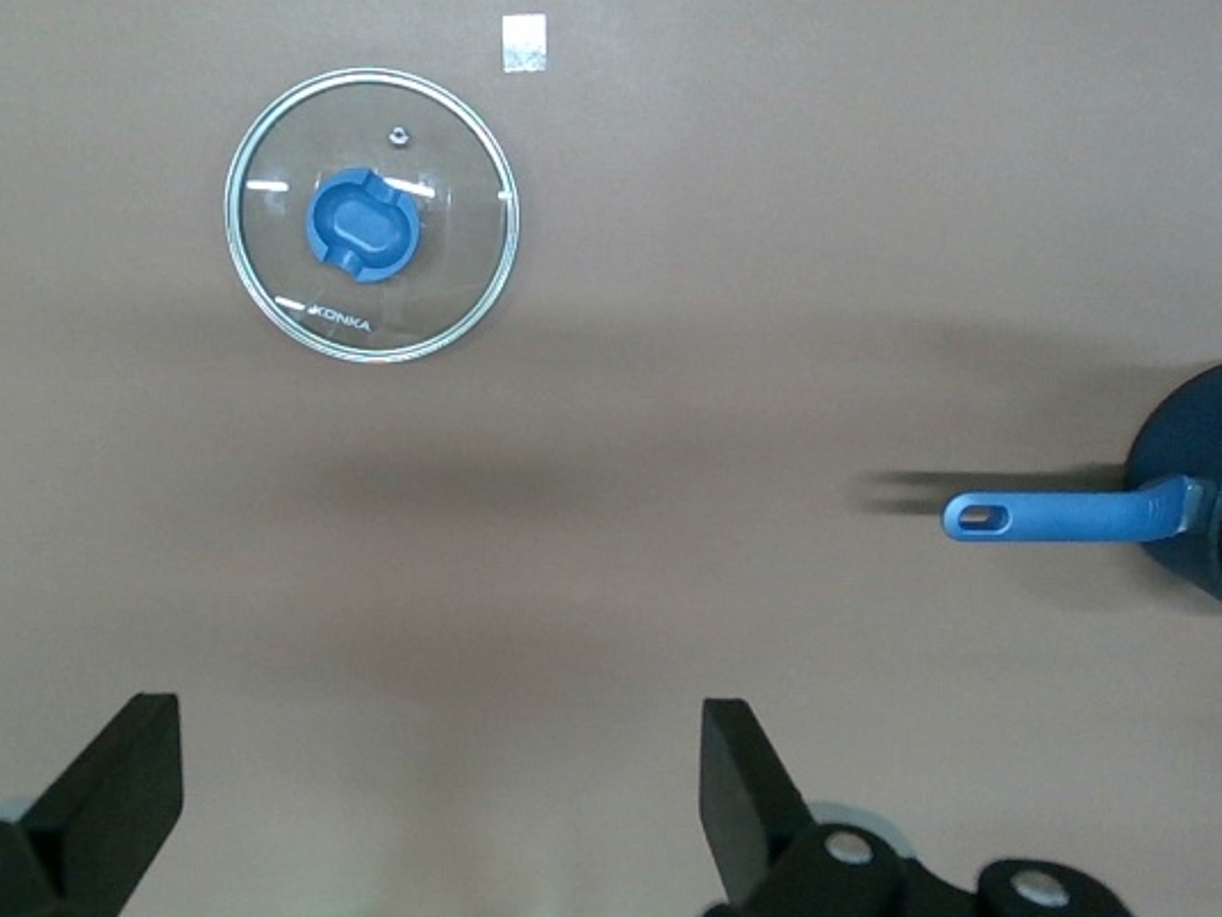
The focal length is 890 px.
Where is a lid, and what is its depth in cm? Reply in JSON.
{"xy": [374, 246], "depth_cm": 47.7}
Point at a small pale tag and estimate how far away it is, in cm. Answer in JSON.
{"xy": [526, 46], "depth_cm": 50.6}
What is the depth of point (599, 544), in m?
0.586
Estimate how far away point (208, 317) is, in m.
0.540
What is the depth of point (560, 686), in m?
0.612
